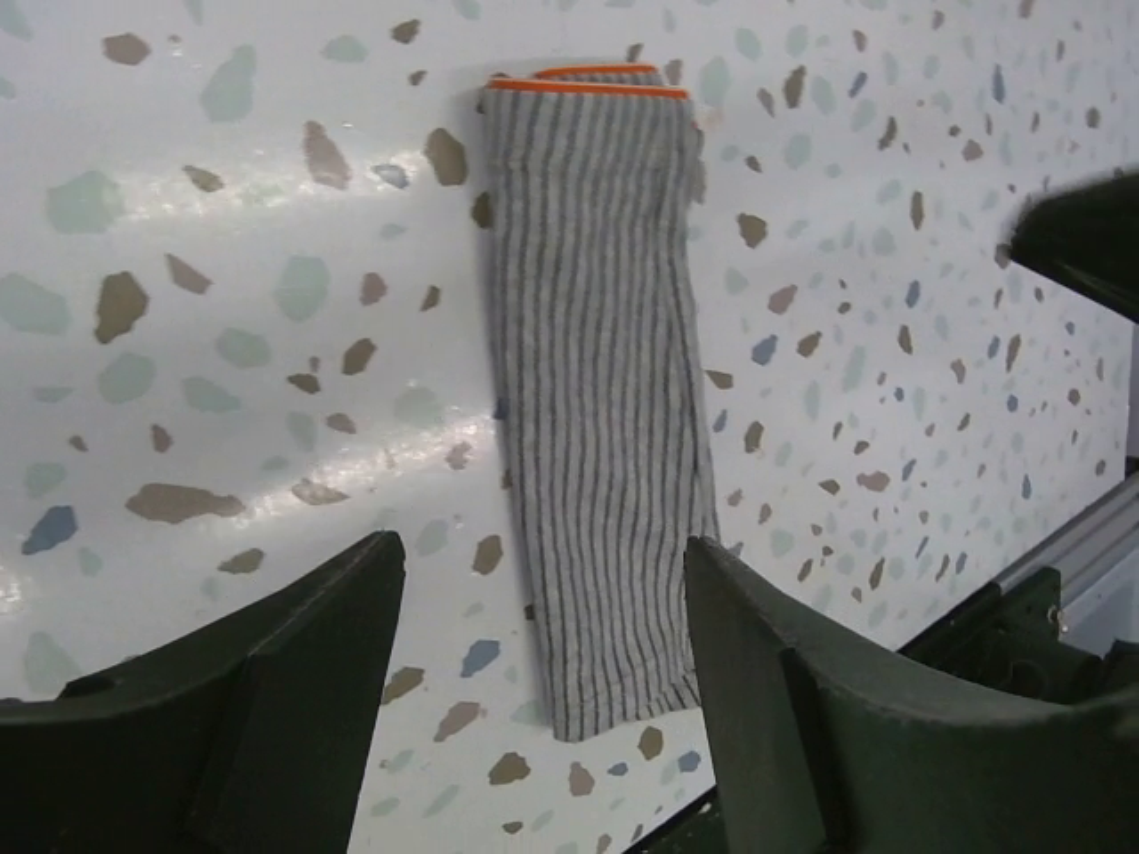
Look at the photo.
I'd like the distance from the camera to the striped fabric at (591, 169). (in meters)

around 0.257 m

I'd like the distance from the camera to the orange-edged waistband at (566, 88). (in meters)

around 0.231 m

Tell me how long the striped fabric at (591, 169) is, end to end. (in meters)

around 0.261 m

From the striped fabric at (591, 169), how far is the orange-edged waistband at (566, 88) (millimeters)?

around 33 mm

